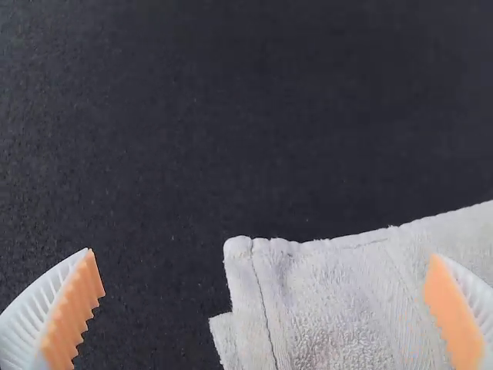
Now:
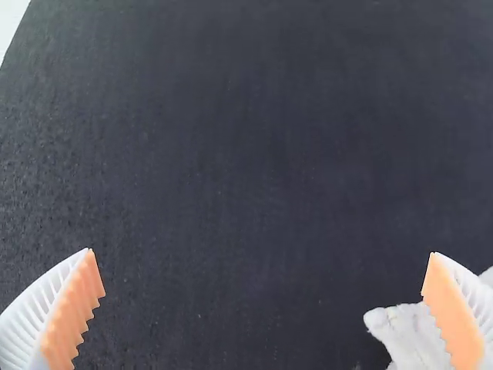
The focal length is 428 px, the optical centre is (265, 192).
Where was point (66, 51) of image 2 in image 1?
out of view
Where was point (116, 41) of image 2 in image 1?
out of view
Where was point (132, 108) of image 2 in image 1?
[107, 31]
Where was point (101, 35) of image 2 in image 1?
out of view
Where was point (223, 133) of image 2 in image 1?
[201, 49]
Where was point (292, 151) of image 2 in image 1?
[274, 64]
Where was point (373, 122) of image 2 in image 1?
[360, 38]
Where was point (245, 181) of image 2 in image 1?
[224, 94]
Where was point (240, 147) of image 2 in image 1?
[219, 61]
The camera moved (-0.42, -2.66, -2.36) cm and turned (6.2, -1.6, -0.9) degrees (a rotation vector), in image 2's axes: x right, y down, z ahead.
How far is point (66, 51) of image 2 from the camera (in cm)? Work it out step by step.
Match in image 1: out of view, so can't triangulate
Estimated depth ≈ 37.4 cm
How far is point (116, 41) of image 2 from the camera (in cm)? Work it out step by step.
Match in image 1: out of view, so can't triangulate
Estimated depth ≈ 38.1 cm
